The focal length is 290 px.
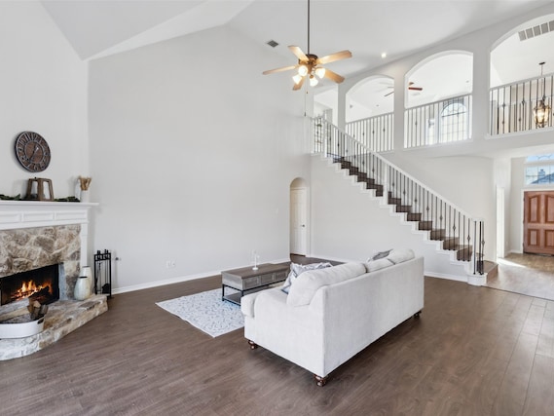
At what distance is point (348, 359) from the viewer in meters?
2.68

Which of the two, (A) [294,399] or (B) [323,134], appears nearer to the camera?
(A) [294,399]

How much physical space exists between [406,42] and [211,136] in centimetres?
520

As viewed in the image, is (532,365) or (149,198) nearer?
(532,365)

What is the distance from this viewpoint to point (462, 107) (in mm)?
9984

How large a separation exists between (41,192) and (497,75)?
457 inches

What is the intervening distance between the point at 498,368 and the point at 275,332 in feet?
6.95

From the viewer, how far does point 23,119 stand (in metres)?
3.68

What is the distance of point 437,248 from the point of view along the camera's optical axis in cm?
626

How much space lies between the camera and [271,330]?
287 cm

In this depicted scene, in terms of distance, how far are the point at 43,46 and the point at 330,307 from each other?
483cm

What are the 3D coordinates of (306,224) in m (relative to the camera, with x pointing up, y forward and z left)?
(-0.49, 8.73, -0.87)

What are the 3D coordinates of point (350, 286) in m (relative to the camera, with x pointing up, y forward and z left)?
(-0.72, 2.67, -0.66)

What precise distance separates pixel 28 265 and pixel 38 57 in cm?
267

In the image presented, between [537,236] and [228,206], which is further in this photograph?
[537,236]

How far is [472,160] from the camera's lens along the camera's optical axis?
7.32m

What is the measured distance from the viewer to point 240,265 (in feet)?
22.7

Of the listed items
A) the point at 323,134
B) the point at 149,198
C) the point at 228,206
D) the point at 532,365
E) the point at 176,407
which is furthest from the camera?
the point at 323,134

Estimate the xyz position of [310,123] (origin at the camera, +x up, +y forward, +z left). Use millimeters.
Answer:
(2507, 8722, -981)

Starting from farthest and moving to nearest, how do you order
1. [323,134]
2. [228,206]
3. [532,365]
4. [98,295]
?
[323,134]
[228,206]
[98,295]
[532,365]

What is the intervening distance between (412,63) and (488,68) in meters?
1.80

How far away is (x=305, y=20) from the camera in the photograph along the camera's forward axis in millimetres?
6345
